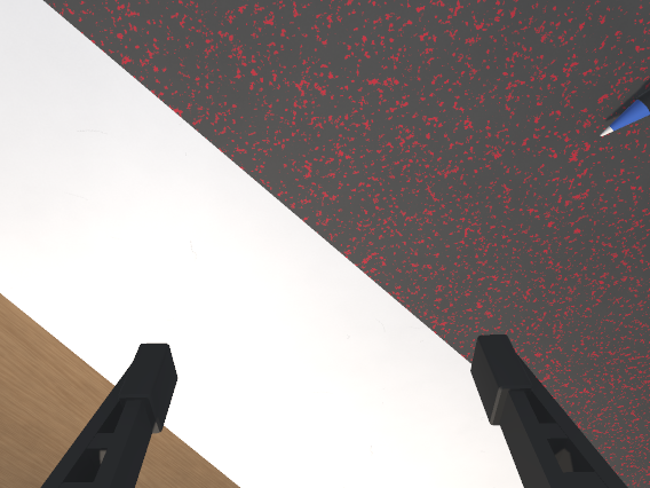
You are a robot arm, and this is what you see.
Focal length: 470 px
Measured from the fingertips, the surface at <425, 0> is 13.3 cm away.
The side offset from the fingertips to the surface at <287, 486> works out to 2.1 cm to the left.
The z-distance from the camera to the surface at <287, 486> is 34.3 cm.
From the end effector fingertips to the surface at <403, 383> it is 18.2 cm.
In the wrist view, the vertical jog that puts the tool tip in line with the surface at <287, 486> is 25.0 cm down.
